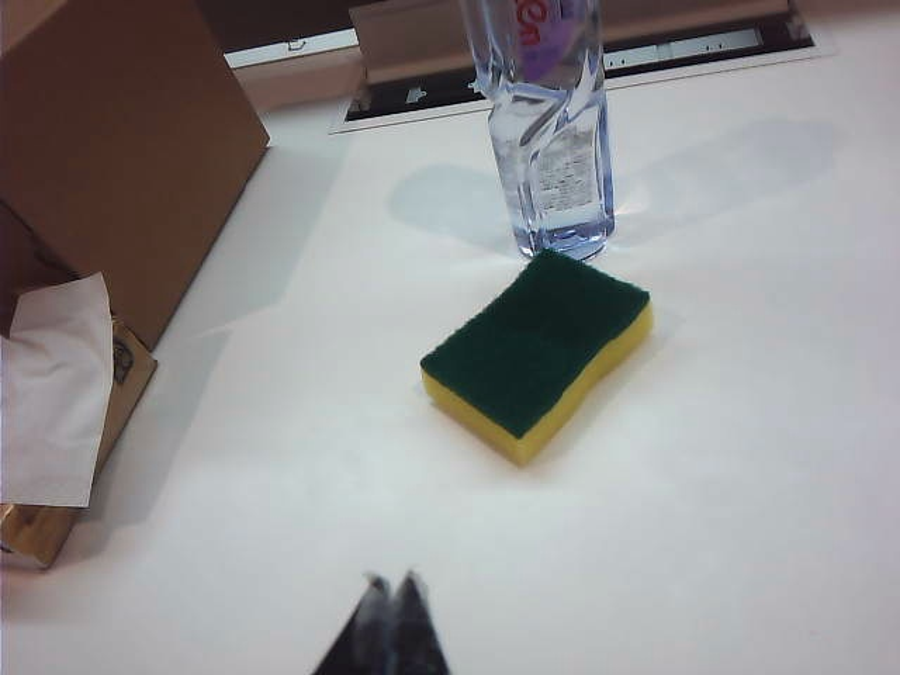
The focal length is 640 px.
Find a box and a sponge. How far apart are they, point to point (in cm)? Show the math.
Box: pixel (132, 134), depth ≈ 40.8 cm
Sponge: pixel (513, 373), depth ≈ 30.9 cm
Offset in the image plane ≈ 27.5 cm
Depth offset = 40.8 - 30.9 = 9.9 cm
Distance = √(offset in the image plane² + depth offset²) = √(27.5² + 9.9²) = 29.2 cm
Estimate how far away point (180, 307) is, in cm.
44.6
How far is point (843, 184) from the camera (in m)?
0.37
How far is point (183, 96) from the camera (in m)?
0.45
